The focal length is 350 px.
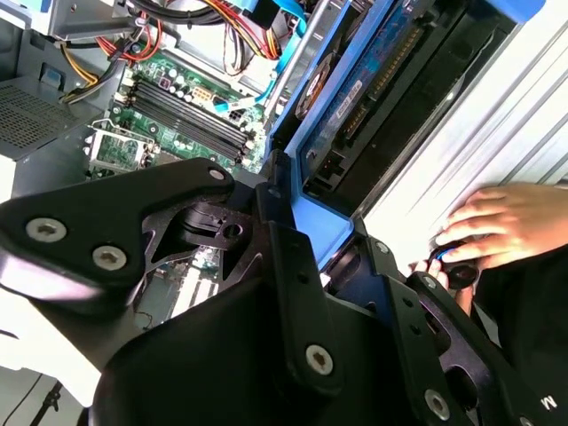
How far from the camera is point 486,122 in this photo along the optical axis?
407 millimetres

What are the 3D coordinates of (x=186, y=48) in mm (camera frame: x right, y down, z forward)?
(-102, -172, 368)

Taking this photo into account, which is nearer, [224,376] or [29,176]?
[224,376]

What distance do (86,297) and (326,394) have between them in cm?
4.6

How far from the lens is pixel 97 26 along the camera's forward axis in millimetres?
275

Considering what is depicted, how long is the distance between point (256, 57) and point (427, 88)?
0.288m

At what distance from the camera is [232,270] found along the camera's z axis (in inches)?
4.23

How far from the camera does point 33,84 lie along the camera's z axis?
375mm

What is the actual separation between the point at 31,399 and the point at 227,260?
5.558 feet

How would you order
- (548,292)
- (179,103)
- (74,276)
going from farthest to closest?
(548,292) → (179,103) → (74,276)

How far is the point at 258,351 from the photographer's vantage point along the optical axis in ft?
0.227

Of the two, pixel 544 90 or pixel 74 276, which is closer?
pixel 74 276

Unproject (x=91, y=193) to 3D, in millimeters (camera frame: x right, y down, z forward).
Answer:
(-43, -4, 78)

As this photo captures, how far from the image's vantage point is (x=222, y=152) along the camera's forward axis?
40.8 cm

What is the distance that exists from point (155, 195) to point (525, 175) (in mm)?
486

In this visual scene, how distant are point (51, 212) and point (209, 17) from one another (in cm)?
29.5

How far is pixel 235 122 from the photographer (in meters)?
0.392

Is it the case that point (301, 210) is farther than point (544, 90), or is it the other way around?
point (544, 90)

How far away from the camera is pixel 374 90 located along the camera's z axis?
0.406 ft

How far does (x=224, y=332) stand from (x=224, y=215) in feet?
0.146

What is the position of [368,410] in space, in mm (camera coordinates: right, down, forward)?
(17, 39, 68)

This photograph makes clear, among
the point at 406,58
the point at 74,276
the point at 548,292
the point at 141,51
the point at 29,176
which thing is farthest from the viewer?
the point at 548,292

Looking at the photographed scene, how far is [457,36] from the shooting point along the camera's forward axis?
0.111 m
